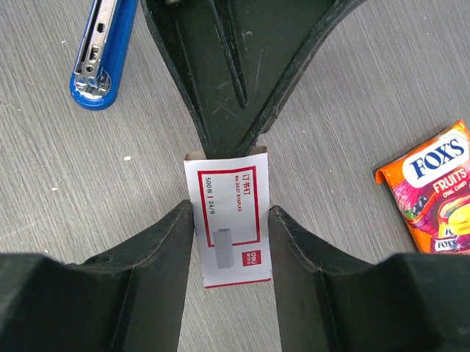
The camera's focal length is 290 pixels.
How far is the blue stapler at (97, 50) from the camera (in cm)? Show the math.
Real size ≈ 3.9 cm
Endpoints: (80, 47), (125, 57)
Size in pixels = sqrt((125 - 80)^2 + (57 - 47)^2) = 46 px
Depth = focal length * real size / size in pixels = 290 * 3.9 / 46 = 24.6 cm
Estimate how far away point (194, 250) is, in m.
0.257
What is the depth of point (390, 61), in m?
0.344
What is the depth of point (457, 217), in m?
0.308
